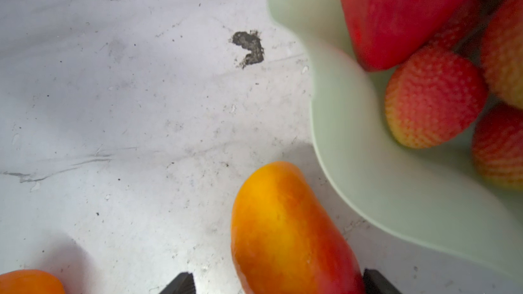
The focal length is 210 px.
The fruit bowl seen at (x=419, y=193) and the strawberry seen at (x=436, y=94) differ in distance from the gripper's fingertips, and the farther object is the strawberry.
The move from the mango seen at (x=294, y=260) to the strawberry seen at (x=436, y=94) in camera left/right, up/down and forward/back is 54mm right, 59mm up and 1mm forward.
